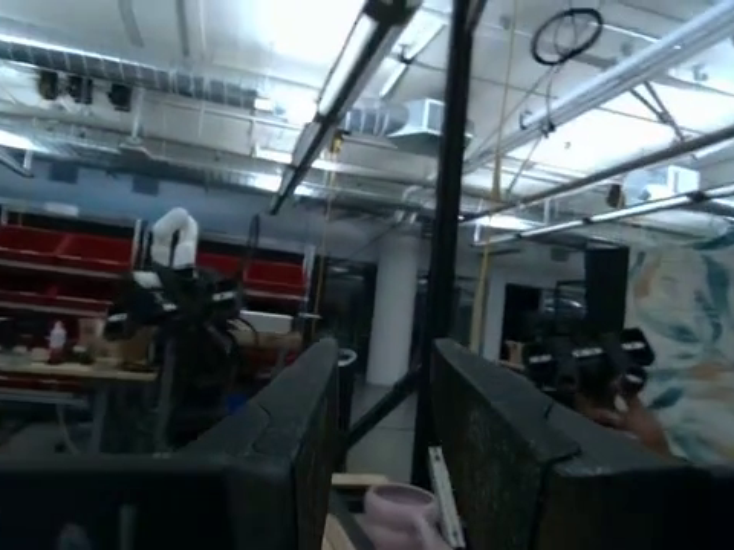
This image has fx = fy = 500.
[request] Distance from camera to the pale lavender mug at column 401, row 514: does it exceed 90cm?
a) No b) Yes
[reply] a
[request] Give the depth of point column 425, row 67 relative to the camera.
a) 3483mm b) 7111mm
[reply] a
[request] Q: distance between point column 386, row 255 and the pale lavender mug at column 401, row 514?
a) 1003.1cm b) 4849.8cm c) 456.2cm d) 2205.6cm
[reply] c
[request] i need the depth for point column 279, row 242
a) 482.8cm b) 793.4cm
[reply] a
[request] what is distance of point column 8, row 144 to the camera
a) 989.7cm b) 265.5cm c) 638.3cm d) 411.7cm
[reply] d
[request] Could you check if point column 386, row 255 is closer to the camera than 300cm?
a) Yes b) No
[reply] b
